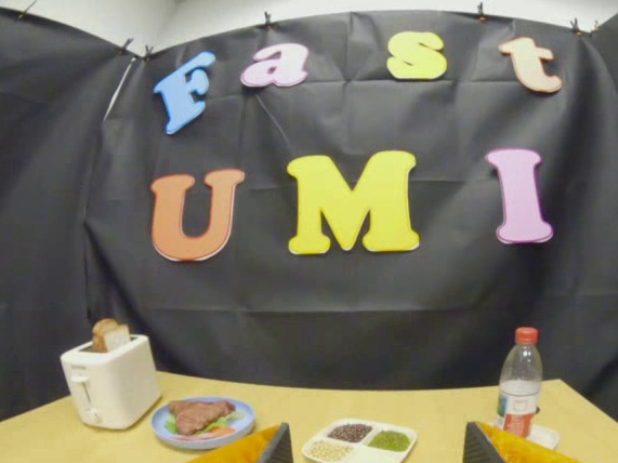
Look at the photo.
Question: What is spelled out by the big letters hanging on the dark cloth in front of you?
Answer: The letters spell out "Fast UMI".

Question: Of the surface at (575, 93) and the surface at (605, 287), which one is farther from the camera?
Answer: The surface at (575, 93)

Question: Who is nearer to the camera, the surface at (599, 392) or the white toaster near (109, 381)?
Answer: The white toaster near (109, 381)

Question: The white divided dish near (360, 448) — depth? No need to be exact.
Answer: 43 cm

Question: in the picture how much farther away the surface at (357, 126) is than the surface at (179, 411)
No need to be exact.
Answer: 47 cm

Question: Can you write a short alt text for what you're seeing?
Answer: A tabletop with food, a kitchen appliance and a bottle stands in front of a black backdrop decorated with colourful letters.

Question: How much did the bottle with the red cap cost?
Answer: I can't tell what the bottle cost just from looking at it.

